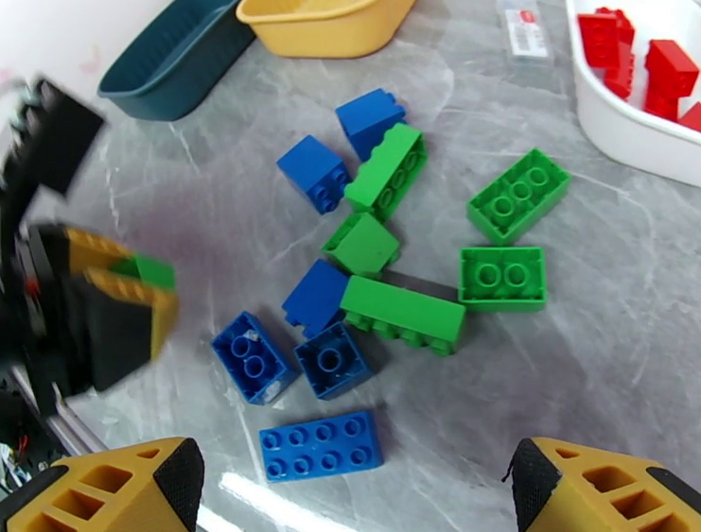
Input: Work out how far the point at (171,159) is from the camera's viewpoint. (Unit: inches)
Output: 14
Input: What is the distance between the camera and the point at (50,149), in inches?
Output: 5
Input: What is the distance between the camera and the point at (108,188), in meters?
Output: 0.37
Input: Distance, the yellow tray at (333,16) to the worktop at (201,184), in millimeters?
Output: 180
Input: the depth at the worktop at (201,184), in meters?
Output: 0.32
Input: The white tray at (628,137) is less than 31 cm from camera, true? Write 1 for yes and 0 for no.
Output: 1
